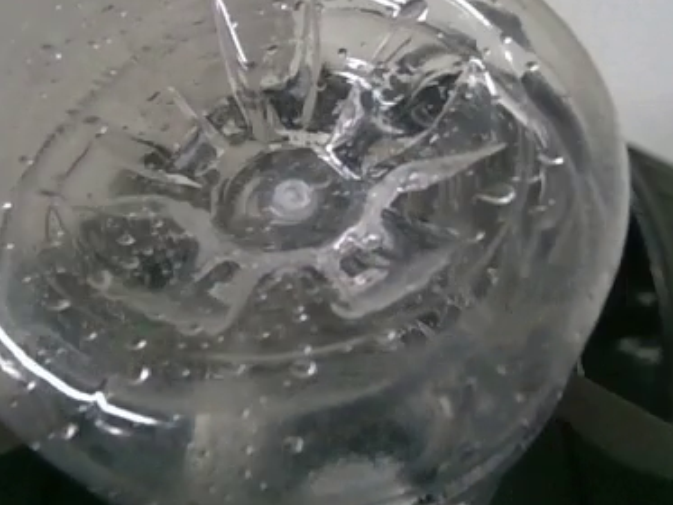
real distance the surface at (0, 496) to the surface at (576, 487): 5.5 cm
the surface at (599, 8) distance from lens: 53.6 cm
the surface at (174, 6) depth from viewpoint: 11.1 cm
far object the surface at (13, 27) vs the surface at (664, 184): The surface at (13, 27)
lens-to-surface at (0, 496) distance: 6.8 cm
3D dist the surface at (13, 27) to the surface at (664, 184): 70.4 cm
